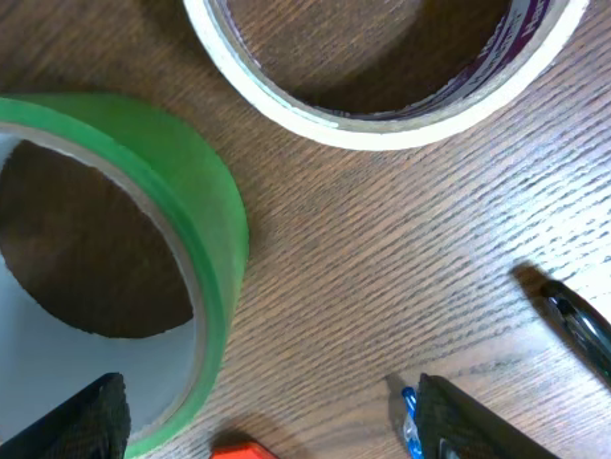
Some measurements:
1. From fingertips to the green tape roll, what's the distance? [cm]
6.5
